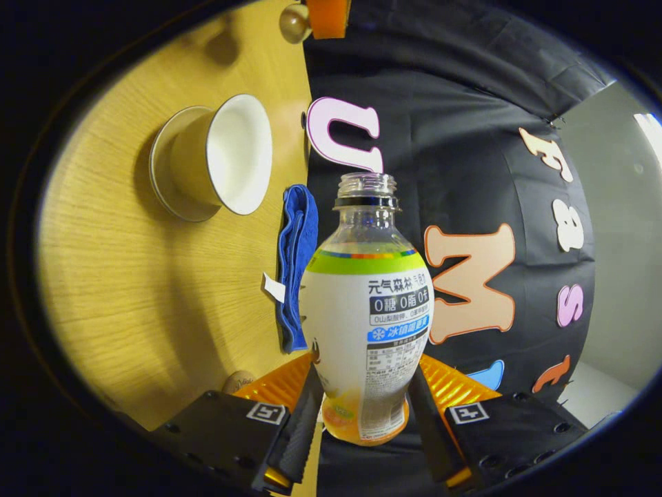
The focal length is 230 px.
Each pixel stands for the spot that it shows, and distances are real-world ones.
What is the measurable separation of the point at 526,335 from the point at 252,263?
887 millimetres

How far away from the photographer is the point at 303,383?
0.306 feet

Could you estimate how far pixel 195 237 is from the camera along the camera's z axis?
0.167 metres

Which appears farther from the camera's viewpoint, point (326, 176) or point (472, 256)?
point (326, 176)

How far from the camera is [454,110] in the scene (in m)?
0.642

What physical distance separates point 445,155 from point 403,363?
0.841 meters

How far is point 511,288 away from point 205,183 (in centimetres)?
81.2

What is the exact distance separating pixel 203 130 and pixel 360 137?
2.496 ft

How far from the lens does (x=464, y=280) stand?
56.5cm

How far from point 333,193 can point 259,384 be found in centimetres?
69.7

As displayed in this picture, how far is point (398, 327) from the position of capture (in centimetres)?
7.7

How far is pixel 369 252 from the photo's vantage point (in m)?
0.085

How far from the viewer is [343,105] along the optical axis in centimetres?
61.1

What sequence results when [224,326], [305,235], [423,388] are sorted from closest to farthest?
1. [423,388]
2. [224,326]
3. [305,235]

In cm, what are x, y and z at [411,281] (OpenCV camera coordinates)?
(3.1, 1.5, 8.1)

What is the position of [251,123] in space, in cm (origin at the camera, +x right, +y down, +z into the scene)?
(-7.3, -11.9, 15.2)

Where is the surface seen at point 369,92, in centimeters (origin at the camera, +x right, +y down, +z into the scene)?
(10.7, -66.0, 62.1)

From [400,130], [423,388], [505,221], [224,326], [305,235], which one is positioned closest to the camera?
[423,388]

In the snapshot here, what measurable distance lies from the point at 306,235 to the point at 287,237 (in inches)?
3.96

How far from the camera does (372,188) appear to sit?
9.5 centimetres

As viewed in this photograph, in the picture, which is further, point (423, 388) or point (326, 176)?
point (326, 176)

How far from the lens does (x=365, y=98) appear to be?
2.092ft

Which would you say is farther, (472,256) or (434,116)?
(434,116)
